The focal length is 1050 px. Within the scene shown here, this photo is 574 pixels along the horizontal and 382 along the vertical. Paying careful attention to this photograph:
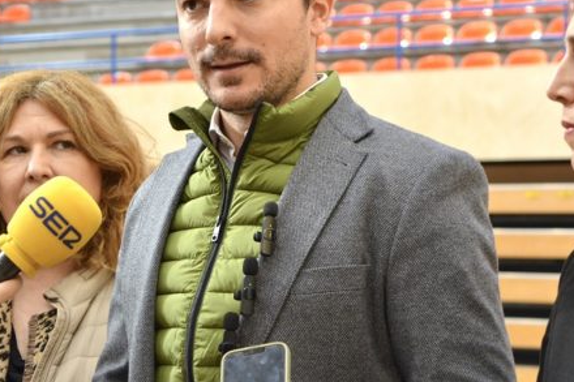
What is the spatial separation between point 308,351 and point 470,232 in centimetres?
29

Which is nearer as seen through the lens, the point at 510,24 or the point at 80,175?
the point at 80,175

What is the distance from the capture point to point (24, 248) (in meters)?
1.60

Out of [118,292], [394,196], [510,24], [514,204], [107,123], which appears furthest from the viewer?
[510,24]

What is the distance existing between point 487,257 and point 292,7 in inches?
19.2

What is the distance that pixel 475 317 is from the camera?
146 cm

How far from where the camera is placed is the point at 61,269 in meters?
2.12

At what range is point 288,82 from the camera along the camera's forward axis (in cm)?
161

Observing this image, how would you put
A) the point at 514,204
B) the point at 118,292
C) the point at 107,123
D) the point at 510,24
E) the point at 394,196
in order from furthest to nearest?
1. the point at 510,24
2. the point at 514,204
3. the point at 107,123
4. the point at 118,292
5. the point at 394,196

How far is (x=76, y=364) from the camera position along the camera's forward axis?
199cm

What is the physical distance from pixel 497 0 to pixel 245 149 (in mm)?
7992

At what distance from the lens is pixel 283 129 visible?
160 cm

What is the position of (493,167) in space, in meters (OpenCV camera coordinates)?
(1.25, -0.14, 6.29)

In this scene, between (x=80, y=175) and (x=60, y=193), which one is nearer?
(x=60, y=193)

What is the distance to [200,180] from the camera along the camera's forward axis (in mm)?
1720

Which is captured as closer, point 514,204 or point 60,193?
point 60,193

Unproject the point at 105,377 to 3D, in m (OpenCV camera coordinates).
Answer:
(-0.31, 0.32, 1.80)

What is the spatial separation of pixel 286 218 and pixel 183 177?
0.92 ft

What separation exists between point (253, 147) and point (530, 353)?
4421 millimetres

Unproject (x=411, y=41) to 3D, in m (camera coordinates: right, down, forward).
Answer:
(1.04, -1.25, 8.69)

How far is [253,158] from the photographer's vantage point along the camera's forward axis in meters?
1.62

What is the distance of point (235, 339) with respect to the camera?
150cm

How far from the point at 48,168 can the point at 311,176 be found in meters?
0.71
